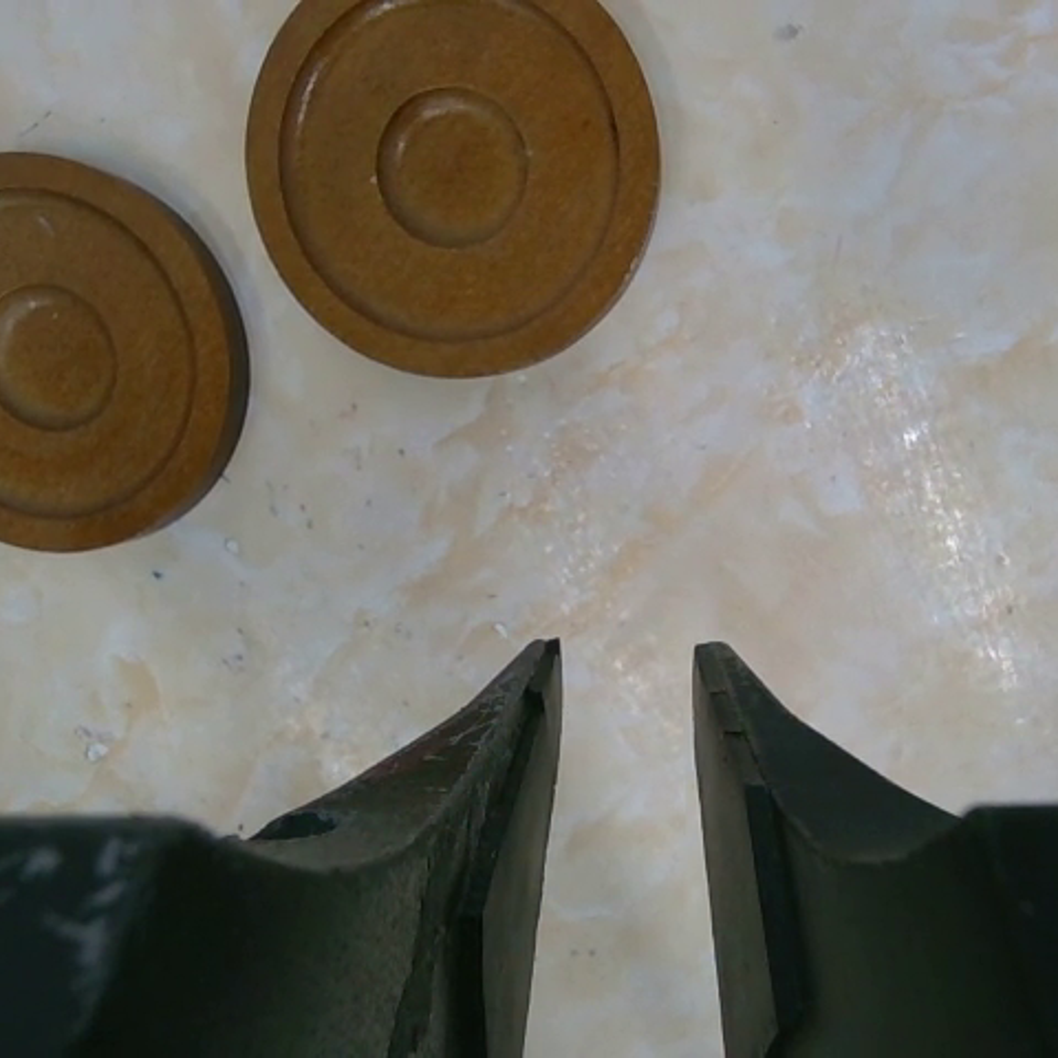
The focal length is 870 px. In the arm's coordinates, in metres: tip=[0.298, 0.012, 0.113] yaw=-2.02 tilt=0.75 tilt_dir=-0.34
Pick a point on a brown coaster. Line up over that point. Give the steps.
Brown coaster: at (455, 153)
Going straight down, the gripper lands at: (664, 562)
Error right in the picture ≈ -0.056 m
Error up in the picture ≈ 0.109 m
Picture right, in the arm's axes = (cos(yaw), sin(yaw)) = (cos(-2.02), sin(-2.02)) = (-0.434, -0.901)
Picture up, in the arm's axes = (-sin(yaw), cos(yaw)) = (0.901, -0.434)
Move = error right · picture right + error up · picture up = -0.056 · (-0.434, -0.901) + 0.109 · (0.901, -0.434) = (0.123, 0.003) m
New position = tip + move = (0.298, 0.012) + (0.123, 0.003) = (0.421, 0.015) m
Distance to move = √(0.123² + 0.003²) = 0.123 m
Lined up already (within 0.02 m)? 0.123 ≥ 0.02, so no
